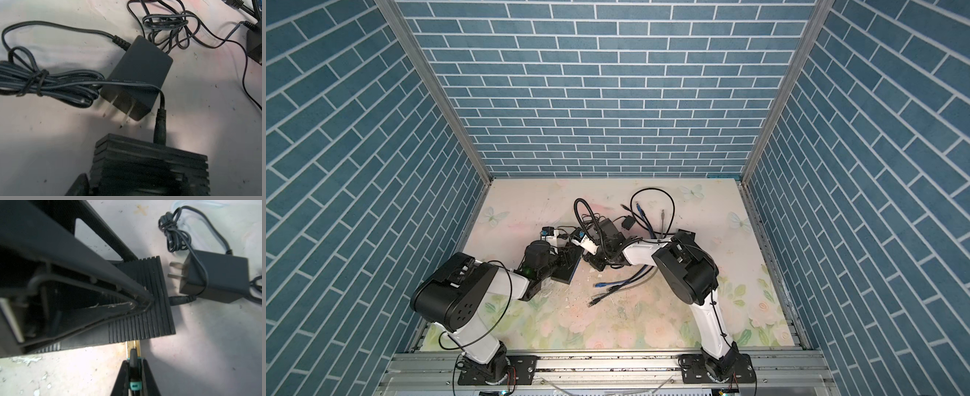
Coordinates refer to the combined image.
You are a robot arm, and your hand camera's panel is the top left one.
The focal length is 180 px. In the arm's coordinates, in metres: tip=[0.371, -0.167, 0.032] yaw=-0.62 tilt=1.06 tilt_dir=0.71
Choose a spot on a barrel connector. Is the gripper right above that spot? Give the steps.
Barrel connector: at (160, 124)
Where the gripper would land: (132, 182)
Error right in the image ~ 0.025 m
Error up in the image ~ 0.034 m
Image right, in the arm's axes = (cos(yaw), sin(yaw)) = (cos(-0.62), sin(-0.62)) = (0.814, -0.581)
Image up, in the arm's axes = (-sin(yaw), cos(yaw)) = (0.581, 0.814)
Move = error right * image right + error up * image up = 0.025 * (0.814, -0.581) + 0.034 * (0.581, 0.814) = (0.040, 0.013) m
Goal = tip + move = (0.371, -0.167) + (0.040, 0.013) = (0.411, -0.154) m
Length of the move = sqrt(0.040**2 + 0.013**2) = 0.042 m
Lined up (within 0.02 m)? 0.042 >= 0.02, so no
